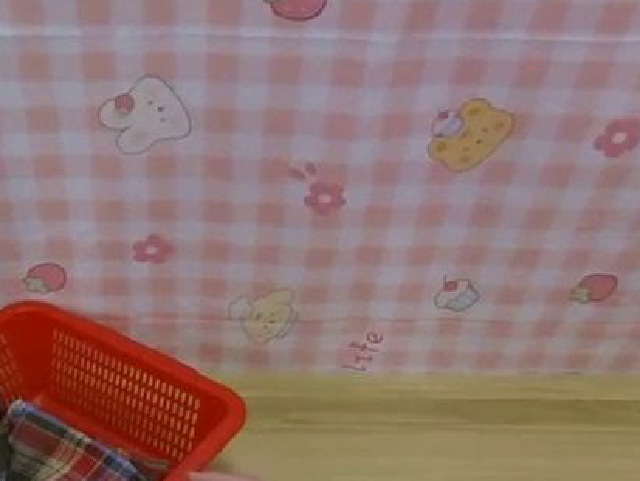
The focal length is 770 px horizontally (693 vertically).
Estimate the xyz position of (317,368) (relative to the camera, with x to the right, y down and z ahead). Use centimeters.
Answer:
(-0.2, 14.6, 79.0)

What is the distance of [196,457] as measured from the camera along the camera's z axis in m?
0.565

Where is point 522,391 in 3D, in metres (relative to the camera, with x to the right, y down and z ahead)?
(0.201, 0.169, 0.804)

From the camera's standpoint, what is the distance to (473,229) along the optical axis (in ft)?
2.338

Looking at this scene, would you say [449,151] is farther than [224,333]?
No

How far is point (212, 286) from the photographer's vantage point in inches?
28.42

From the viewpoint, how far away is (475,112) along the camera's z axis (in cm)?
64.1

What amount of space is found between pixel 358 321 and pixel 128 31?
36.9cm

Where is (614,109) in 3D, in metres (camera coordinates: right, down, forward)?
(0.224, -0.110, 0.652)

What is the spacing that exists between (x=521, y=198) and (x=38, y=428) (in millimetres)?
464

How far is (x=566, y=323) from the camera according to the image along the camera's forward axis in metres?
0.788

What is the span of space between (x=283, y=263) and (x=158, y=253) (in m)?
0.115

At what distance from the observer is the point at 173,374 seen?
2.115 ft

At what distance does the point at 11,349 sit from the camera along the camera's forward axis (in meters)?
0.699

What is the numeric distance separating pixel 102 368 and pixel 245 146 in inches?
10.17

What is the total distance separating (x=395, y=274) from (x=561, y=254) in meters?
0.147

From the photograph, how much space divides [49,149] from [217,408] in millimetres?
270

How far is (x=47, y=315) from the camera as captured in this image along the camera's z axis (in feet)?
2.246

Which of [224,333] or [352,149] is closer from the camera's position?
[352,149]

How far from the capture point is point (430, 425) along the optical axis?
0.765 m
